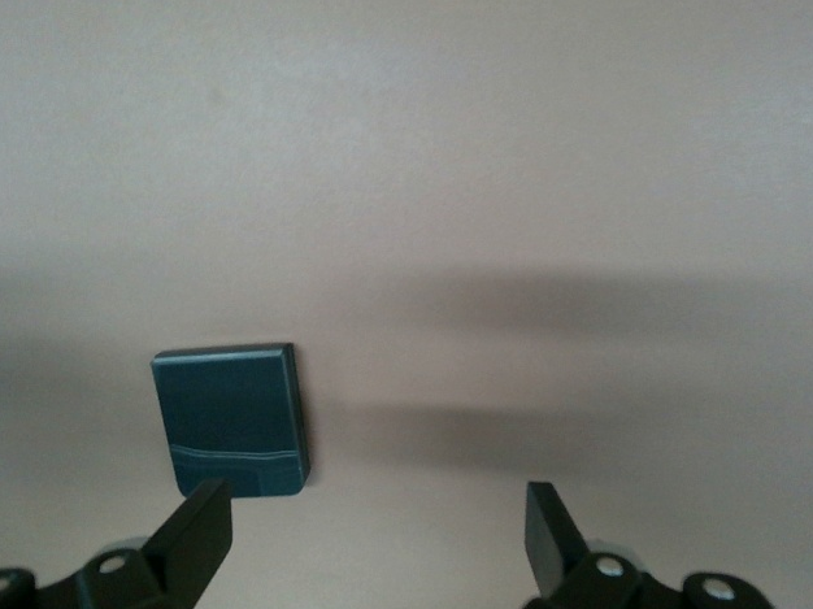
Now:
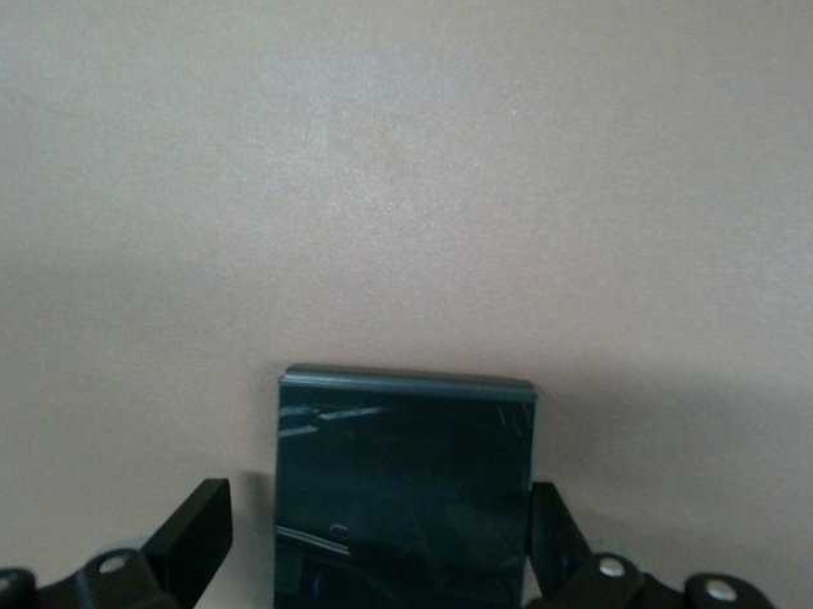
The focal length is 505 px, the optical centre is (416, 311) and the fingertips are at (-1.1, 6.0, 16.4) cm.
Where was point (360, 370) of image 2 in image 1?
[201, 349]
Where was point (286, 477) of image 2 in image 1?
[170, 424]
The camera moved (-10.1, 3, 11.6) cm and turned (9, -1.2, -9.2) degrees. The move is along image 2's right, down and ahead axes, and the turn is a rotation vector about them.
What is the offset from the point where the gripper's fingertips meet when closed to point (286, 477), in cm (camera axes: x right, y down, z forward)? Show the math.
Match in image 1: (170, 424)
Lens distortion: small
With the camera's turn undone = (170, 424) rotated by (-9, 1.2, 9.2) degrees = (151, 467)
Parallax in x = 151 - 286 = -135 px
Pixels from centre = 151 - 416 = -265 px
Depth = (focal length × move right - pixels from centre × move ahead) / parallax = (505 × (-10.1) - (-265) × 11.6) / (-135) = (-5100.5 - (-3074)) / (-135) = -2026.5 / (-135) = 15.0 cm
Right of the camera = (x - centre x) × depth / focal length = (286 - 416) × 15.0 / 505 = -3.9 cm
Down from the camera = (y - centre y) × depth / focal length = (477 - 311) × 15.0 / 505 = 4.9 cm
Offset = (right, down, depth) - fingertips = (-3.9, 4.9, 15.0) - (-1.1, 6.0, 16.4) = (-2.8, -1.1, -1.4) cm
If I closed now, would that point be between the fingertips? maybe
